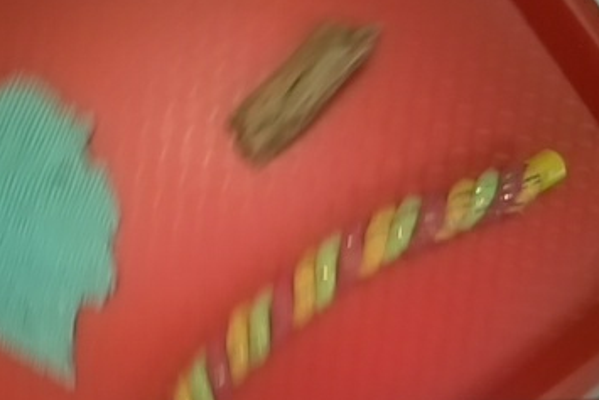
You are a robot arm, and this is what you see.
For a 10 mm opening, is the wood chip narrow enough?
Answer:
No
